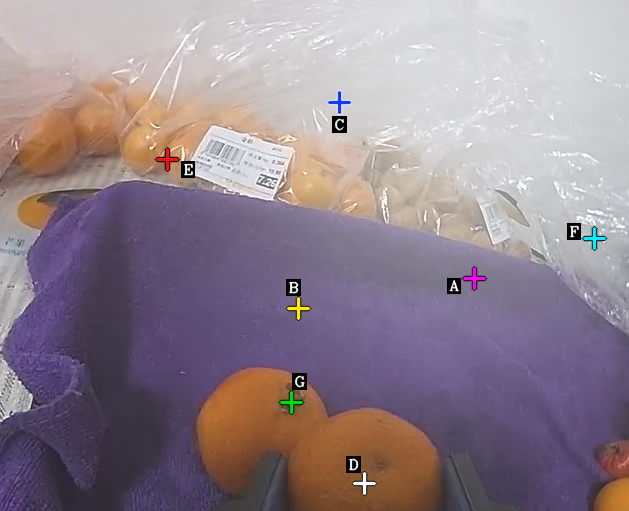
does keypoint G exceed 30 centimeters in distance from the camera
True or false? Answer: False
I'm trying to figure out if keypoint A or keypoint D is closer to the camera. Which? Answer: I'd say keypoint D.
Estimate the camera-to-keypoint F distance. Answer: Somewhere near 29.2 centimeters.
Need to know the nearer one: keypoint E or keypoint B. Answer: The nearer one is keypoint B.
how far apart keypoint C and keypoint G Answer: About 23.2 centimeters apart.
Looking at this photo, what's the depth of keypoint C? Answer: The depth is 30.7 centimeters.
